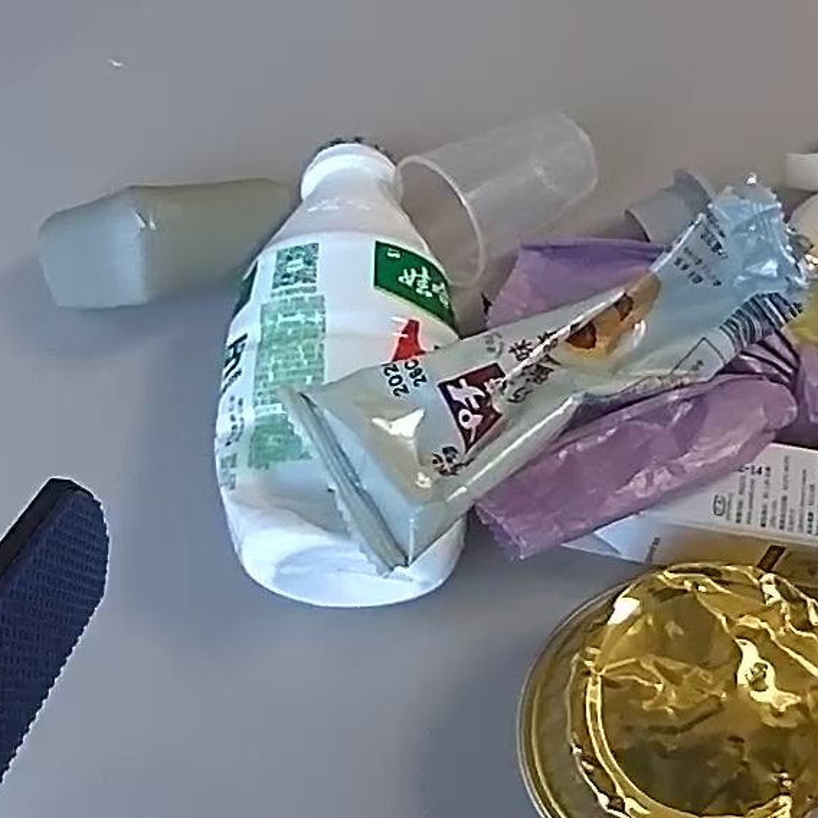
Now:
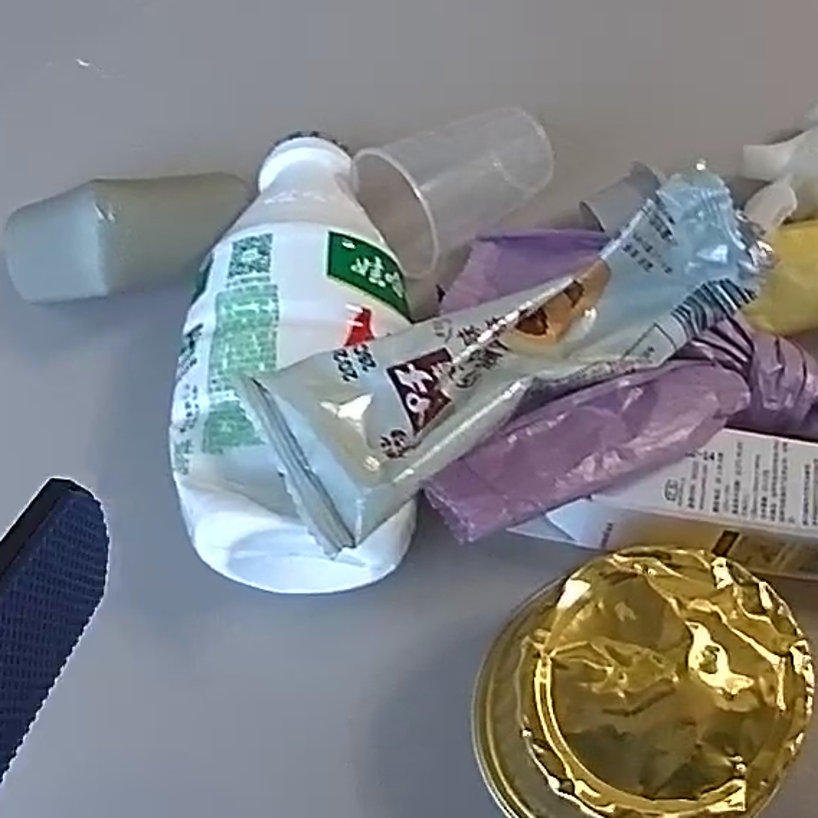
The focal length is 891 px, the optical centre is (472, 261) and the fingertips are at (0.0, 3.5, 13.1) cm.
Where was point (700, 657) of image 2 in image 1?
[748, 674]
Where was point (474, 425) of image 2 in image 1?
[526, 442]
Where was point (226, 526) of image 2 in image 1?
[274, 542]
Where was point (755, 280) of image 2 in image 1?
[803, 293]
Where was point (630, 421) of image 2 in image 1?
[679, 436]
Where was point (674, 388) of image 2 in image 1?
[723, 402]
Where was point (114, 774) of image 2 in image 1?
[153, 786]
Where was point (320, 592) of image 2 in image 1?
[367, 606]
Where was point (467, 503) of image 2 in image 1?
[518, 520]
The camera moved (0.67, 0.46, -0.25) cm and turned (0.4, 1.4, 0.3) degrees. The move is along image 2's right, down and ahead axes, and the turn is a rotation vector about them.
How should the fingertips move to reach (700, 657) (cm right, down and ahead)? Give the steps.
In image 1: (748, 674)
Lens distortion: too large to triangulate
Estimated depth ≈ 17.0 cm
Right of the camera ≈ 4.8 cm
Down from the camera ≈ 8.3 cm
Offset = (right, down, depth) - fingertips = (4.8, 8.3, 17.0) - (0.0, 3.5, 13.1) = (4.8, 4.8, 3.9) cm
Between the fingers? no
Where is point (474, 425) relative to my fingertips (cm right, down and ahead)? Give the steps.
In image 1: (526, 442)
Lens distortion: small
Without the rotation = (526, 442) rotated by (-0.4, -1.4, -0.3) degrees = (505, 448)
Parallax in x = 505 - 474 = 31 px
Pixels from centre = 505 - 472 = 33 px
Depth = (focal length · move right - pixels from centre · move ahead) / parallax = (891 · 0.67 - 33 · (-0.25)) / 31 = (596.97 - (-8.25)) / 31 = 605.22 / 31 = 19.5 cm
Right of the camera = (x - centre x) · depth / focal length = (474 - 472) · 19.5 / 891 = 0.0 cm
Down from the camera = (y - centre y) · depth / focal length = (425 - 261) · 19.5 / 891 = 3.6 cm
Offset = (right, down, depth) - fingertips = (0.0, 3.6, 19.5) - (0.0, 3.5, 13.1) = (0.0, 0.1, 6.4) cm
Between the fingers? no
